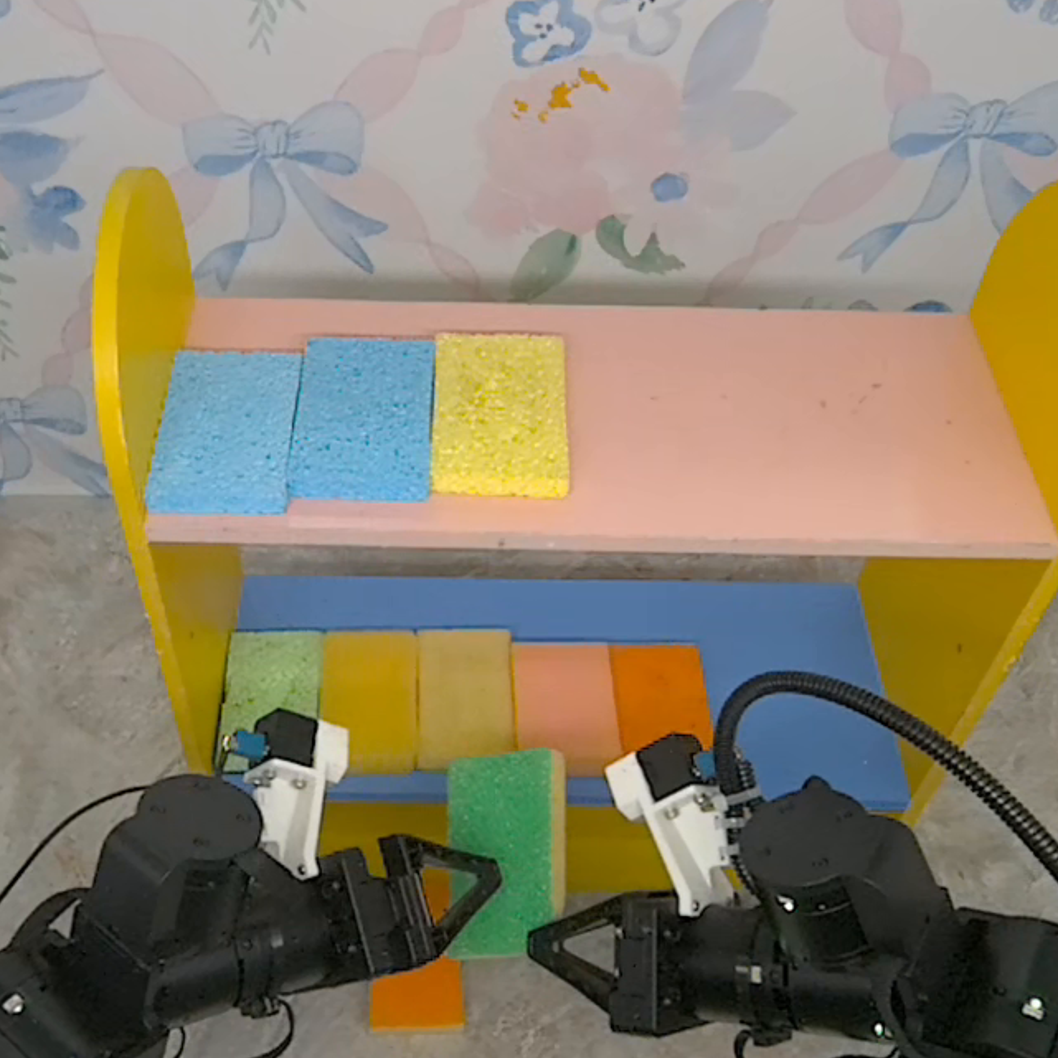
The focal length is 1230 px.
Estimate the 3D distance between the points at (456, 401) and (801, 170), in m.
0.483
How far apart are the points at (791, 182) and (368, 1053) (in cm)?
76.1
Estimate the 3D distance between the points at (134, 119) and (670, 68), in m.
0.415
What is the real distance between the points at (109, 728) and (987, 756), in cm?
75.3
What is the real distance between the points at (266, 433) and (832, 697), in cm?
33.4
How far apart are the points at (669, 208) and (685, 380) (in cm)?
35.9
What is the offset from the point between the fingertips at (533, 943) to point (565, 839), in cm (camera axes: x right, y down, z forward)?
2.0, -5.4, 2.0
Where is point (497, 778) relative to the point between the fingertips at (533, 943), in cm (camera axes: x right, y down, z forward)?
-1.8, -8.8, 3.6
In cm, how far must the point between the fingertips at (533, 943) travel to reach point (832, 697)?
24.4
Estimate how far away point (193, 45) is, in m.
0.921
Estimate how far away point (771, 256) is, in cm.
106.0
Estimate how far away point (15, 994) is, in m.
0.526
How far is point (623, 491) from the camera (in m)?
0.669
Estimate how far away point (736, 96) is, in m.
0.954
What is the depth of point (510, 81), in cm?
94.4
